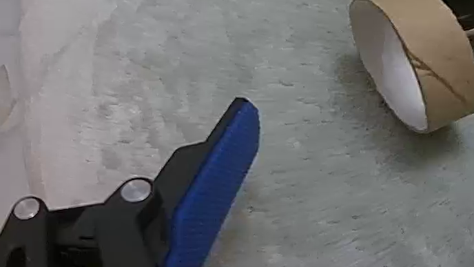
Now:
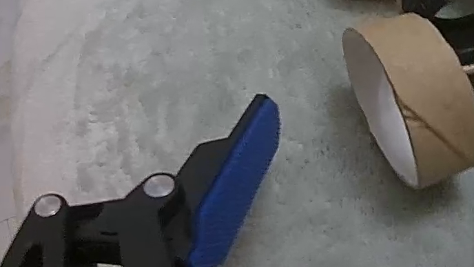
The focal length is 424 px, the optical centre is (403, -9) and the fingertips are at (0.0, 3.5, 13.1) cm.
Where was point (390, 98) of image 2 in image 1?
[398, 55]
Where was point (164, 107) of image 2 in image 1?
[184, 85]
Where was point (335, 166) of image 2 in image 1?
[350, 124]
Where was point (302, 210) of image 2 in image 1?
[325, 164]
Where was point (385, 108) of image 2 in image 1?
[391, 67]
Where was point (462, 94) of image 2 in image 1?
[461, 48]
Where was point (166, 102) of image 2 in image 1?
[186, 80]
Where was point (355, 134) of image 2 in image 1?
[364, 96]
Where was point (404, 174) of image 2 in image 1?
[412, 123]
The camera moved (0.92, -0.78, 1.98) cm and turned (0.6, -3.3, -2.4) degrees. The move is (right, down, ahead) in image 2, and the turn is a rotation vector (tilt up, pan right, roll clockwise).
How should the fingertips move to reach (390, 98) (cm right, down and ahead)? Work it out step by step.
Match in image 1: (398, 55)
Lens distortion: small
Corrected for the turn = (398, 55) rotated by (-0.6, 3.3, 2.4) degrees = (420, 60)
Shift in y = 60 − 98 = -38 px
Pixels from centre = 60 − (-9) = 69 px
Depth = (focal length × move down − pixels from centre × move ahead) / shift = (424 × (-0.78) − 69 × 1.98) / (-38) = (-330.72 − 136.62) / (-38) = -467.34 / (-38) = 12.3 cm
Right of the camera = (x − centre x) × depth / focal length = (390 − 403) × 12.3 / 424 = -0.4 cm
Down from the camera = (y − centre y) × depth / focal length = (98 − (-9)) × 12.3 / 424 = 3.1 cm
Offset = (right, down, depth) − fingertips = (-0.4, 3.1, 12.3) − (0.0, 3.5, 13.1) = (-0.4, -0.4, -0.8) cm
If I closed now, would that point be between the fingertips? yes
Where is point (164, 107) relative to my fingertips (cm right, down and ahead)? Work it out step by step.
Match in image 1: (184, 85)
Lens distortion: too large to triangulate
Depth ≈ 13.5 cm
Right of the camera ≈ -8.9 cm
Down from the camera ≈ 4.3 cm
Offset = (right, down, depth) − fingertips = (-8.9, 4.3, 13.5) − (0.0, 3.5, 13.1) = (-8.9, 0.8, 0.4) cm
If I closed now, would that point be between the fingertips? no
